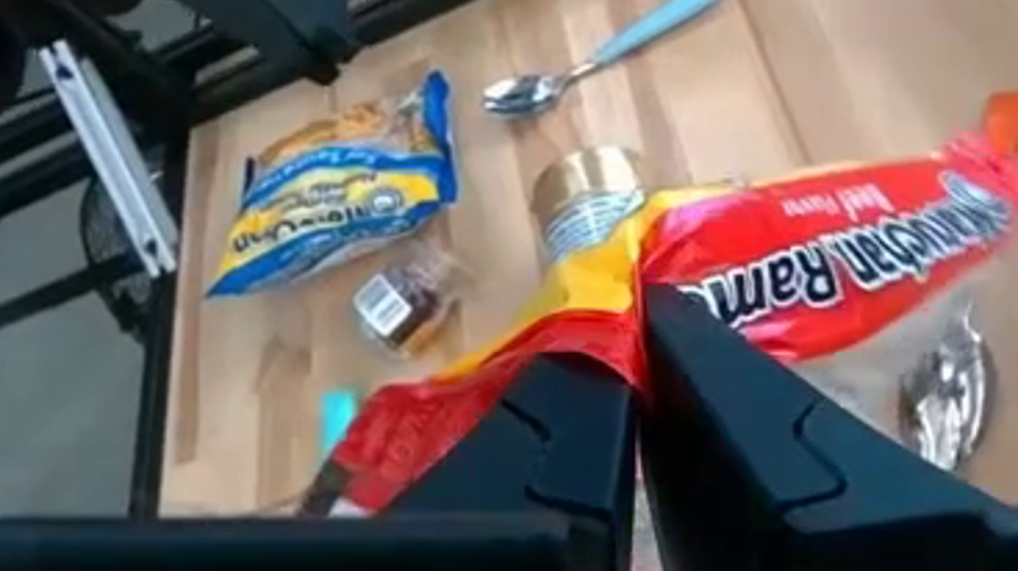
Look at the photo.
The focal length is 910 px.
Question: how big is the packet at (350, 181) lengthwise
Tell me briefly.
Answer: Roughly 129 mm at its longest.

Question: What distance separates the packet at (350, 181) from the camera? Answer in a sentence.
Answer: Its depth is about 487 mm.

